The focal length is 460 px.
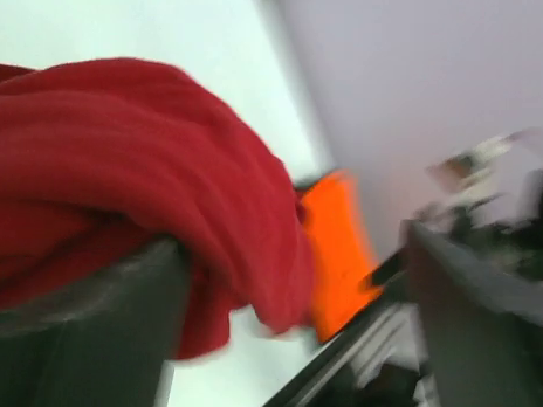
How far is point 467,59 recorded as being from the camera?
779mm

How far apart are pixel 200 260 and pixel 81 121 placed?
0.186 feet

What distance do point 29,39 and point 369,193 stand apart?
655 millimetres

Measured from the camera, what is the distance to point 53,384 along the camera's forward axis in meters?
0.072

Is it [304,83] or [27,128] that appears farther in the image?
[304,83]

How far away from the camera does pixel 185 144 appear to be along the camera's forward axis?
0.154 metres

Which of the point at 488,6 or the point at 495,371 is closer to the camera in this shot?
the point at 495,371

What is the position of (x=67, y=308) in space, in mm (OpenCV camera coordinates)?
(-35, 18, 82)

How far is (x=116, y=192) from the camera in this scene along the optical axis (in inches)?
5.12

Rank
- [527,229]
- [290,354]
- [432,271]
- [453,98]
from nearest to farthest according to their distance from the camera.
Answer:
[432,271], [527,229], [290,354], [453,98]

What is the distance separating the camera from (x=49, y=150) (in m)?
0.133

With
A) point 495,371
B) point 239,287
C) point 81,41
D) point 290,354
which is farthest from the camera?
point 290,354

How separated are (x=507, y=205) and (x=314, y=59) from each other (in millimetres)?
481

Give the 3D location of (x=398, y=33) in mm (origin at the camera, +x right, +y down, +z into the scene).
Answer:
(243, -326, 839)

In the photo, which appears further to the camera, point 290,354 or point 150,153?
point 290,354

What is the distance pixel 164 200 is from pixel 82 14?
0.506 m

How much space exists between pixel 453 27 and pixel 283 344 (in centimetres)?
61.3

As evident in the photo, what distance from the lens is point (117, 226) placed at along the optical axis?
0.463 feet

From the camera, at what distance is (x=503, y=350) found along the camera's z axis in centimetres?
7.8

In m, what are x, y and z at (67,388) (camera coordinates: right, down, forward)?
(-0.032, 0.029, 0.075)

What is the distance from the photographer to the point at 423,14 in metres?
0.807

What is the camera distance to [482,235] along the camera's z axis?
0.426 m

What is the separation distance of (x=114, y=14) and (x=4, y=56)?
0.569ft
